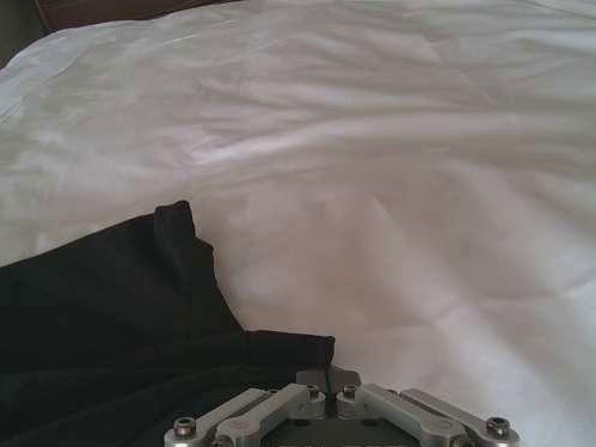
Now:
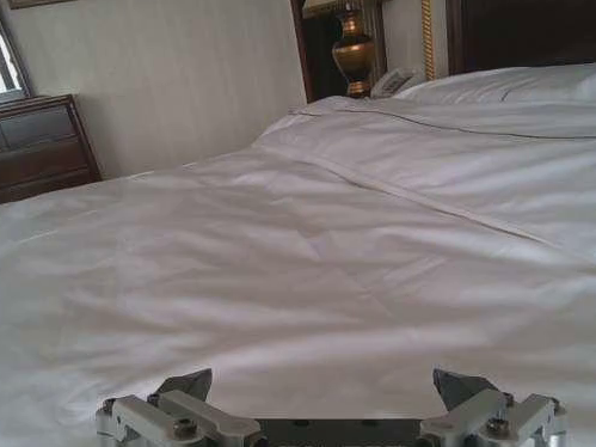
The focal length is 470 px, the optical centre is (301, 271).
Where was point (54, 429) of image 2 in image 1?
[179, 164]
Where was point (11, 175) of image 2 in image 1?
[162, 2]
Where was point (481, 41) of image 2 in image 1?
out of view
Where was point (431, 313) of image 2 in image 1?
[539, 104]
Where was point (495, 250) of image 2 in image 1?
out of view
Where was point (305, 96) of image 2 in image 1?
out of view
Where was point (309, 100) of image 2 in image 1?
out of view
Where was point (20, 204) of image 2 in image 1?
[167, 17]
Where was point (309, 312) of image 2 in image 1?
[414, 98]
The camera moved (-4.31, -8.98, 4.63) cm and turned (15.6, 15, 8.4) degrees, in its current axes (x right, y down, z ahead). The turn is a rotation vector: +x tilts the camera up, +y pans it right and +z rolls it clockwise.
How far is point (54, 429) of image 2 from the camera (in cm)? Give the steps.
In image 1: (179, 164)
Lens distortion: small
Without the rotation = (179, 164) rotated by (-15.6, -15, -8.4) degrees = (32, 320)
Shift in y = 320 - 429 = -109 px
Pixels from centre = 320 - 271 = 49 px
Depth = (focal length * move down - pixels from centre * move ahead) / shift = (470 * (-8.98) - 49 * 4.63) / (-109) = (-4220.6 - 226.87) / (-109) = -4447.47 / (-109) = 40.8 cm
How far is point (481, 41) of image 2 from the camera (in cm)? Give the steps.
In image 1: out of view, so can't triangulate
Depth by eye: about 172.9 cm
